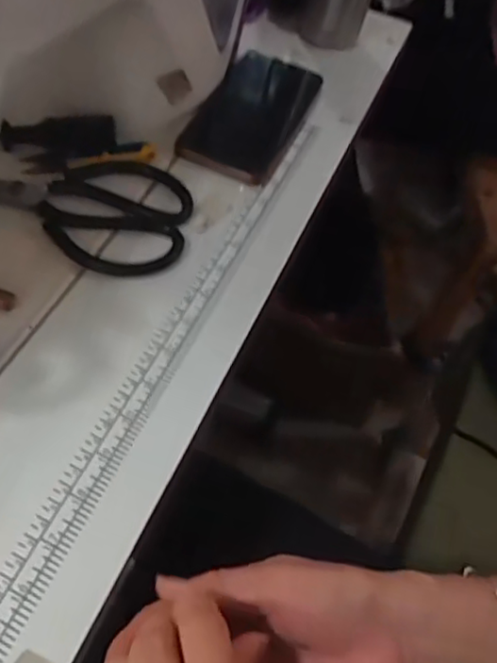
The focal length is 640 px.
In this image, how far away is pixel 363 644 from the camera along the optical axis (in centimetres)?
31.3

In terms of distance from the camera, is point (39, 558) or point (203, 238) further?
point (203, 238)

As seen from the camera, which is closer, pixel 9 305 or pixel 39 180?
pixel 9 305

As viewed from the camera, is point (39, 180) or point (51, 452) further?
point (39, 180)

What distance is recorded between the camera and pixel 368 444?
1221 millimetres

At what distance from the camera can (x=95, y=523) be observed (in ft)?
1.066

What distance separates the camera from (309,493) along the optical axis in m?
1.113

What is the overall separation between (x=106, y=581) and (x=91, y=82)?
317mm

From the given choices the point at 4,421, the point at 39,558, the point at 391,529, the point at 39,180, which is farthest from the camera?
the point at 391,529

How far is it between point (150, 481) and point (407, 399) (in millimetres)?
884

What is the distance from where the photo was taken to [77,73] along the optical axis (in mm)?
417

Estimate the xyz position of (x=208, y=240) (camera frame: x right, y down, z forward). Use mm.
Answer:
(-28, -64, 448)

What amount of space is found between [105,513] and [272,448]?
817mm

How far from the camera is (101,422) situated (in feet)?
1.168

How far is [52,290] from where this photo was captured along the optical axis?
394mm

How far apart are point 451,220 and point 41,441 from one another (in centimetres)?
131.5

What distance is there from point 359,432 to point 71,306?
36.11 inches

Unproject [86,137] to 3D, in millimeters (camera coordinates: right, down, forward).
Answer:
(-122, -146, 464)

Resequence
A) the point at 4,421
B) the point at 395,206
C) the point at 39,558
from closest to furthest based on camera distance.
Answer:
the point at 39,558 → the point at 4,421 → the point at 395,206

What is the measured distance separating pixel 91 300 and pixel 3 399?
0.084 meters

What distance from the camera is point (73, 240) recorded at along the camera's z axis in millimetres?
422

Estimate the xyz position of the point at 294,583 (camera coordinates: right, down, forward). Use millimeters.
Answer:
(20, 115, 310)

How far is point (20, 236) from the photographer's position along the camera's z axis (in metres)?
0.417
